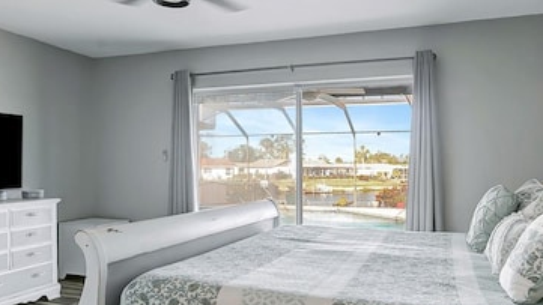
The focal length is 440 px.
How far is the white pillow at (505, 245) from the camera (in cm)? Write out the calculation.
Endpoints: (521, 213), (489, 265)
Physical size ≈ 28.3 cm
Size in pixels = √((521 − 489)² + (265 − 213)²) = 61 px
Depth = focal length × physical size ÷ size in pixels = 440 × 28.3 ÷ 61 = 204.1 cm
